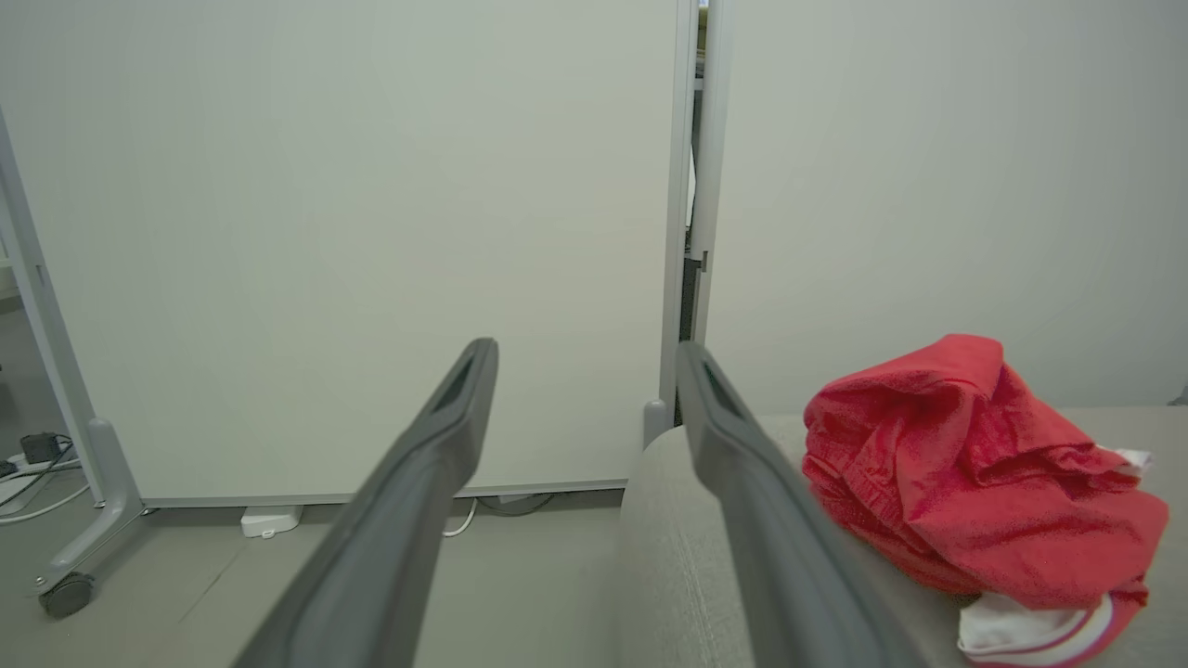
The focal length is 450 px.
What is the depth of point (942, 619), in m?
0.25
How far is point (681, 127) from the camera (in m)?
0.65
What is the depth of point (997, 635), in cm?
23.0
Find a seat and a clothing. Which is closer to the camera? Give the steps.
Seat: at (668, 557), depth ~ 36.3 cm
Clothing: at (965, 473), depth ~ 23.8 cm
Compare the depths: 23.8 < 36.3
Closer: clothing
